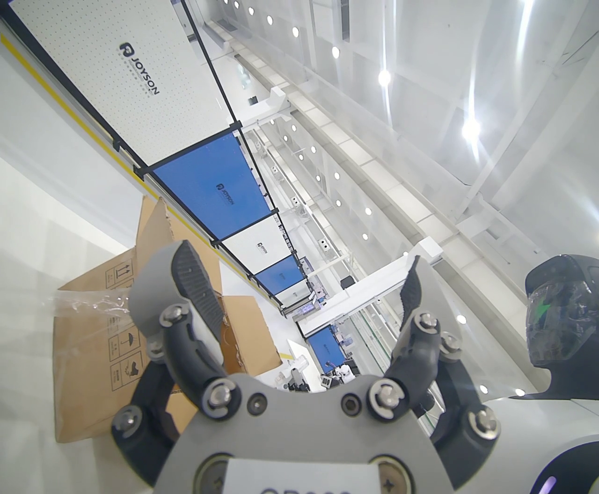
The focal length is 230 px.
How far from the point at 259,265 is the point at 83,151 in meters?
3.359

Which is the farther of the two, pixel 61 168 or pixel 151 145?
pixel 151 145

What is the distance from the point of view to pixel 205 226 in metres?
3.261

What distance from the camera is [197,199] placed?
9.321 ft

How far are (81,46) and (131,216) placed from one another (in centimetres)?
125.9

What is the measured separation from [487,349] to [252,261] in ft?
24.307

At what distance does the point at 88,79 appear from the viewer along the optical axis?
61.40 inches

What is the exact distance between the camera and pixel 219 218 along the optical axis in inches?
128.64

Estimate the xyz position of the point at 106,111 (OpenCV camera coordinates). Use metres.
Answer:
(-1.686, -1.152, 1.771)

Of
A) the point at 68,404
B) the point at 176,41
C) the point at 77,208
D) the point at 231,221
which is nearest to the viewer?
the point at 68,404

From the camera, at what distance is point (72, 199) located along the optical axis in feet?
4.139

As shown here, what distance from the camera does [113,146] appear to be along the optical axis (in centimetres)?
199.8

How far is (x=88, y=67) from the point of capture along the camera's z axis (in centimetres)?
150.7

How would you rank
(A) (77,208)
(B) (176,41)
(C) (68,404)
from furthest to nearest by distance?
(B) (176,41) → (A) (77,208) → (C) (68,404)

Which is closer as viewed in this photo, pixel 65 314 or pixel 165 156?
pixel 65 314

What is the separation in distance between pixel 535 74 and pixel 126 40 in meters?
5.885

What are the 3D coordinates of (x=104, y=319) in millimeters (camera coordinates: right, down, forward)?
(-276, 99, 291)

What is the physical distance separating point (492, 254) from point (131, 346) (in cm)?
789.6

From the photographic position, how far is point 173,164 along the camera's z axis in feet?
7.789

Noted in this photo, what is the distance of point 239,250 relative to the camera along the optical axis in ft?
13.154

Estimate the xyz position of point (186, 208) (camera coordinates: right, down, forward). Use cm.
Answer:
(-154.8, -50.5, 287.0)

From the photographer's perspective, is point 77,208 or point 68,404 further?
point 77,208

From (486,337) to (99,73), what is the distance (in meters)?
9.600
